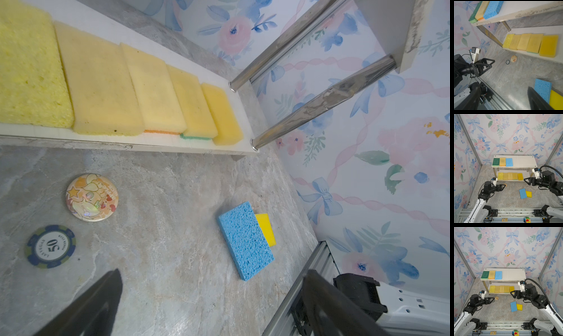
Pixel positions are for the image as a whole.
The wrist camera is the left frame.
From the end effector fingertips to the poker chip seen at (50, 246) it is 193 mm.
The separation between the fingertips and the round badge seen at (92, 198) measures 202 mm.
